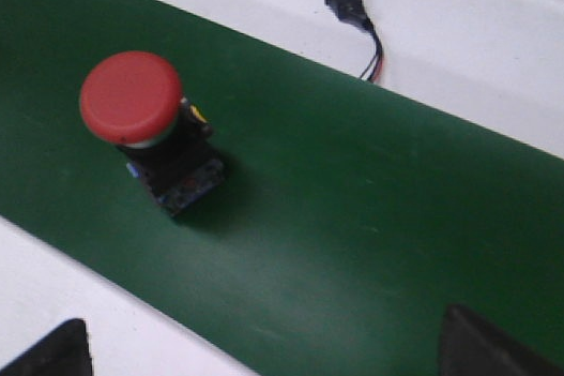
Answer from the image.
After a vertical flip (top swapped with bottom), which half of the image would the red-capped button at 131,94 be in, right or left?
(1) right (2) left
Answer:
2
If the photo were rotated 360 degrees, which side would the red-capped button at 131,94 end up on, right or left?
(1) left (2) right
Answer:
1
